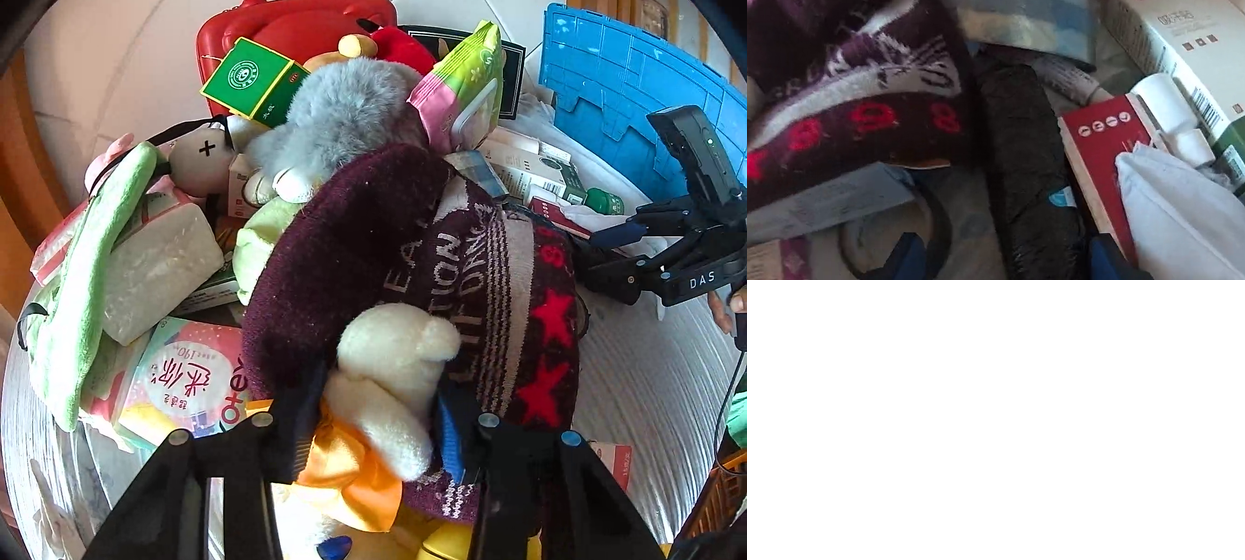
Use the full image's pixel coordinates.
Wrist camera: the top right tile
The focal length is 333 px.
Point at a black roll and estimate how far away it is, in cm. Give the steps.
Position in the image: (1040, 215)
Edges: (997, 238), (1083, 221)
Apparent size = √((1083 − 997)² + (238 − 221)²) = 88 px
Actual size ≈ 3.5 cm
Distance = focal length × actual size ÷ apparent size = 333 × 3.5 ÷ 88 = 13.2 cm
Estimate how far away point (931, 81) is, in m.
0.138
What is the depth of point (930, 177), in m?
0.165
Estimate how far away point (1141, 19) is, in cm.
16.0
